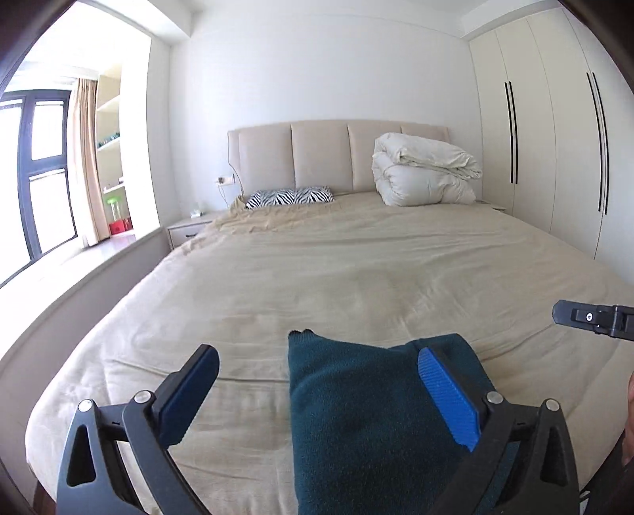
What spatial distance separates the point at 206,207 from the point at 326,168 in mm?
1194

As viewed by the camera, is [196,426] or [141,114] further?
[141,114]

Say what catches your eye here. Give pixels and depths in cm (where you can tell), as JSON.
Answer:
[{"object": "folded white duvet", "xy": [424, 174], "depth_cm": 122.9}, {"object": "padded headboard", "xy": [317, 155], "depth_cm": 181.6}, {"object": "window", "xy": [36, 166]}, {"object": "dark teal knitted garment", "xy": [373, 412], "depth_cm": 20.6}, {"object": "beige bed", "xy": [357, 262], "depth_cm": 64.2}, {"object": "zebra-print pillow", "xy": [289, 196], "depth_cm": 166.7}]

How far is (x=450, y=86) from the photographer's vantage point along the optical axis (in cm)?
154.5

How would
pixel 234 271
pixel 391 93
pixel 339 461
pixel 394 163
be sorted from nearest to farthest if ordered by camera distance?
pixel 339 461
pixel 234 271
pixel 394 163
pixel 391 93

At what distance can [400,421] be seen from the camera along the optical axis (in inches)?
7.57

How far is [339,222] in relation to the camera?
1.073 m

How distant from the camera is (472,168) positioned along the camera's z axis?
3.869 feet

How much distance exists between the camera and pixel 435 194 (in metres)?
1.268

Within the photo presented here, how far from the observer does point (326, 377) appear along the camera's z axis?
0.254m

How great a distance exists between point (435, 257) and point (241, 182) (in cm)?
178.4

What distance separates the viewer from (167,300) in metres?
0.509

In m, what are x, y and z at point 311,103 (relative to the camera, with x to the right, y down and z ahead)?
(-0.056, -1.459, 1.721)

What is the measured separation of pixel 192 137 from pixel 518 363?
2.597 metres

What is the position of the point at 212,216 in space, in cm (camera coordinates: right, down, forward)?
(-90.0, -48.1, 189.7)

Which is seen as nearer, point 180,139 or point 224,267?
point 224,267

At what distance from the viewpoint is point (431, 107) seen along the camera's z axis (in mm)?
1670

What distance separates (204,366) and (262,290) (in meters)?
0.445
